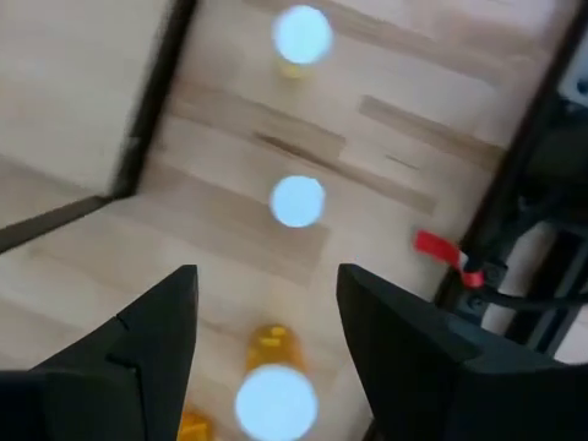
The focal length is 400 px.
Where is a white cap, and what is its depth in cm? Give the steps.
Pixel: (275, 397)
Endpoints: (235, 403), (317, 403)
Size in pixels = 317 - 235 = 82 px
Real size: about 4.6 cm
Distance from the camera = focal length * real size / size in pixels = 400 * 4.6 / 82 = 22.4 cm
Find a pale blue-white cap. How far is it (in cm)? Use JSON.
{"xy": [303, 28], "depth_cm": 18.6}
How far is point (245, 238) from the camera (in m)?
0.271
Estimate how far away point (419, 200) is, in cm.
25.4
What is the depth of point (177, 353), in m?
0.078
